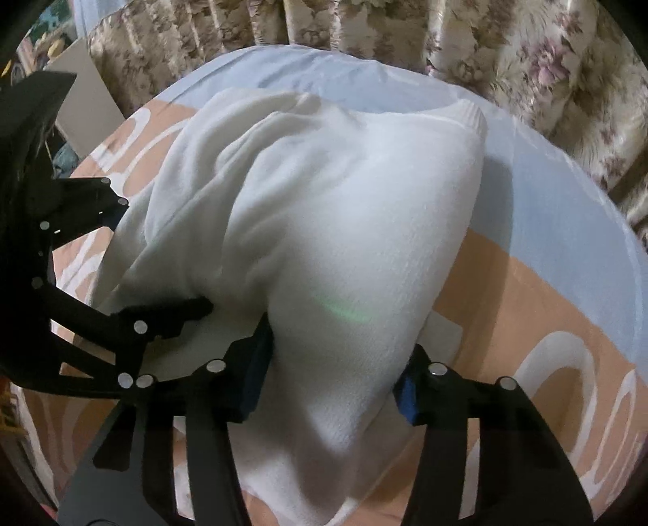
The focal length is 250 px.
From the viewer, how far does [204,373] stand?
2.78 inches

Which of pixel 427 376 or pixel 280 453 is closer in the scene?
pixel 427 376

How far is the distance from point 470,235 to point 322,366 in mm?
134

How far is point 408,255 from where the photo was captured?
9.3 centimetres

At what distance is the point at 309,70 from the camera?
0.272 meters

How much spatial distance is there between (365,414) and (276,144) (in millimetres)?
145

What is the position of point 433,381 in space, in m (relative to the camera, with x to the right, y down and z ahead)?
(0.036, 0.040, 0.070)

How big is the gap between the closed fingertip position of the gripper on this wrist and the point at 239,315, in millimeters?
49

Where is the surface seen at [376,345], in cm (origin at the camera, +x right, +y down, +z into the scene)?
(1.9, 3.1, 8.4)

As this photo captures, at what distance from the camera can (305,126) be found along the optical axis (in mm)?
149

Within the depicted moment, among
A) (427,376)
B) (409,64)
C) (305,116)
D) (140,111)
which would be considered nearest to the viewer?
(427,376)

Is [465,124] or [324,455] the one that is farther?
[465,124]

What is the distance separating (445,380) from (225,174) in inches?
5.44

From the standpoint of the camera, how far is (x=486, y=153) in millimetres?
196

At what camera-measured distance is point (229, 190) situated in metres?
0.122

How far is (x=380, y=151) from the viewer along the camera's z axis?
0.422 feet

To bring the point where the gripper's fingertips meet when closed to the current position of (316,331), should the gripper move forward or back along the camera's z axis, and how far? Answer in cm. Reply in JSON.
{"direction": "back", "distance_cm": 3.6}

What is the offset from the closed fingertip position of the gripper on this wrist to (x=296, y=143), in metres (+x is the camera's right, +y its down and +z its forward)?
(-0.018, -0.105, 0.008)

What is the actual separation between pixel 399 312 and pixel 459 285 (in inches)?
3.05

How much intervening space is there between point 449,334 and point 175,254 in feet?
0.510

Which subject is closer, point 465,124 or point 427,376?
point 427,376

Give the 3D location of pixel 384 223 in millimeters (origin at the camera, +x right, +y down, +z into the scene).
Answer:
(24, -15, 101)

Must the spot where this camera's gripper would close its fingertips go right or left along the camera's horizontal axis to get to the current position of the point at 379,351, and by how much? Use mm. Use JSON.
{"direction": "right", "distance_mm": 18}

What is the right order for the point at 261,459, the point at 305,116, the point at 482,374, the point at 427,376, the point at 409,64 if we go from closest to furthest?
1. the point at 427,376
2. the point at 261,459
3. the point at 482,374
4. the point at 305,116
5. the point at 409,64

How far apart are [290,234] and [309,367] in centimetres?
5.8

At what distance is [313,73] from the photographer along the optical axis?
0.268m

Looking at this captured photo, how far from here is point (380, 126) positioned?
0.483 ft
